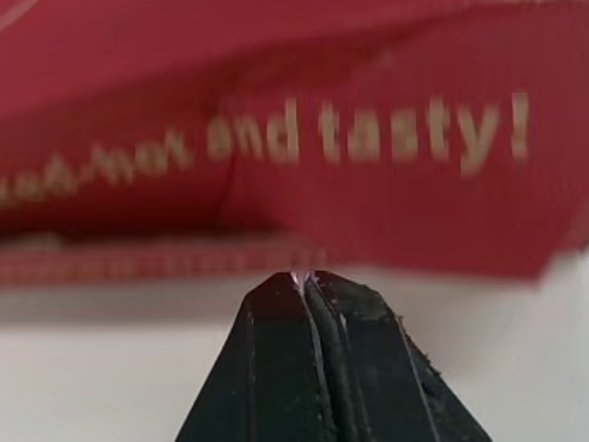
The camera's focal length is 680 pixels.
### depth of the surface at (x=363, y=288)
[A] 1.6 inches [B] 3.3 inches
[B]

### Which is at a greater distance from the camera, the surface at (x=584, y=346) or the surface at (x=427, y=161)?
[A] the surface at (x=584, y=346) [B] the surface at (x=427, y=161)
[A]

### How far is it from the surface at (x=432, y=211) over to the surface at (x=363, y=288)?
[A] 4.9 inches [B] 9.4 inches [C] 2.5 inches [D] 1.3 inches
[D]

